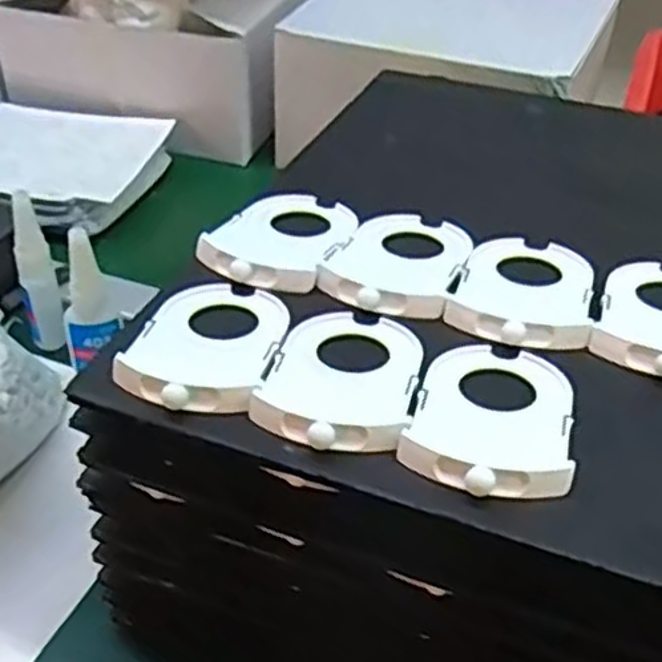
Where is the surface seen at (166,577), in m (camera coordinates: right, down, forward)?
(-0.075, 0.113, 0.380)

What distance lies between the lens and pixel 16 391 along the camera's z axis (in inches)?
17.89

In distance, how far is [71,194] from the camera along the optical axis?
70.3 cm

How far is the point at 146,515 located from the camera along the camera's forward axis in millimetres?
373

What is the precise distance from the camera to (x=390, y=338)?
363 millimetres

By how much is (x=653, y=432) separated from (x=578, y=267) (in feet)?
0.343

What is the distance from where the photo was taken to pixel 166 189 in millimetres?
787

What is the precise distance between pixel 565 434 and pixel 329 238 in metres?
0.157

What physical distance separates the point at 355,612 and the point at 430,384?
10.0cm

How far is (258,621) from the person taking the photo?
367mm

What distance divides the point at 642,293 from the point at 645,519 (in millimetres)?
134

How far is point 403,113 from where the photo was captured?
0.546m

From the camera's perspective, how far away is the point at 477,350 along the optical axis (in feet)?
1.175

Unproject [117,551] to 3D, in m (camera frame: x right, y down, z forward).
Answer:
(-0.099, 0.103, 0.390)

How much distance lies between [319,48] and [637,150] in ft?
1.025

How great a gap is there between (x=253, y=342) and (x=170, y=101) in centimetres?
50.4

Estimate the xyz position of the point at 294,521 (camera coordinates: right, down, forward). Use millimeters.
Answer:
(-15, 81, 358)

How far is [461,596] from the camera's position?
33.7 cm
